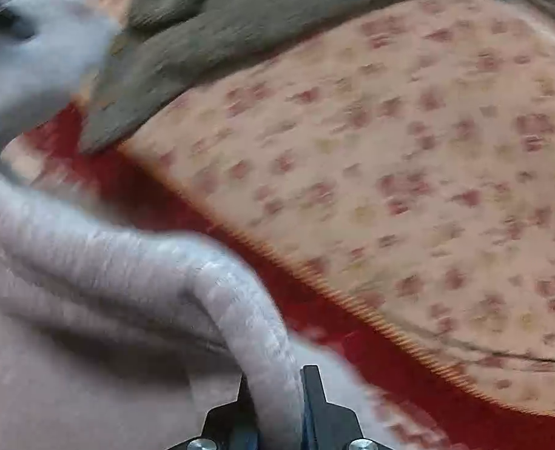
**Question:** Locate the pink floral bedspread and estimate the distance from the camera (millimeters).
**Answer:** (466,176), 440 millimetres

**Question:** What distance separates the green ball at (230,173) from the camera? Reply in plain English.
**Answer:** I don't see the green ball anywhere in the frame.

